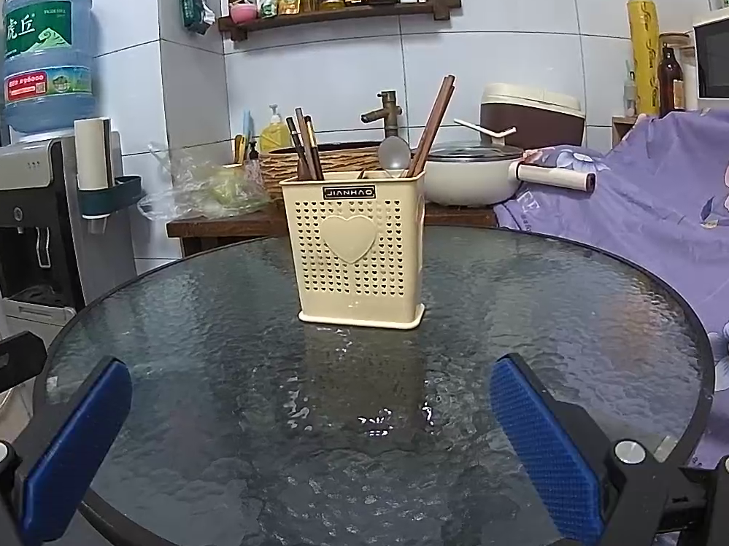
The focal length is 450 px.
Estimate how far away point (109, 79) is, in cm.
112.6
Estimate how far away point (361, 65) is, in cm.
135.1
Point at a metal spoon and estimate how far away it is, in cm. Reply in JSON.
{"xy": [391, 150], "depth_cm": 47.2}
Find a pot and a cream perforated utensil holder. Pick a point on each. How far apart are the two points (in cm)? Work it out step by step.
Pot: pixel (473, 176), depth ≈ 92.0 cm
Cream perforated utensil holder: pixel (355, 226), depth ≈ 44.1 cm
Offset in the image plane ≈ 32.8 cm
Depth offset = 92.0 - 44.1 = 47.9 cm
Straight-line distance = √(offset in the image plane² + depth offset²) = √(32.8² + 47.9²) = 58.1 cm
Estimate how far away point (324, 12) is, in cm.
124.8
